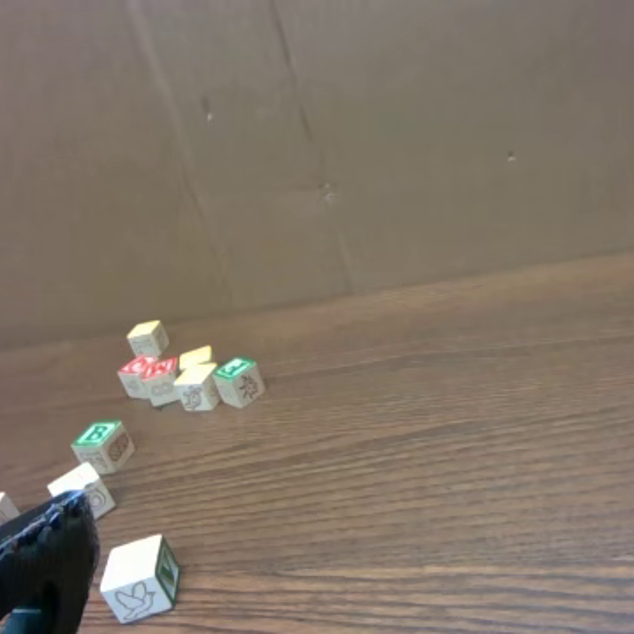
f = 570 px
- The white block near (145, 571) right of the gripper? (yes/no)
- no
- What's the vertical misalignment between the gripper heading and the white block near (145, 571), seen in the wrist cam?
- down by 7.2 in
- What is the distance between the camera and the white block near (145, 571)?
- 12.1 in
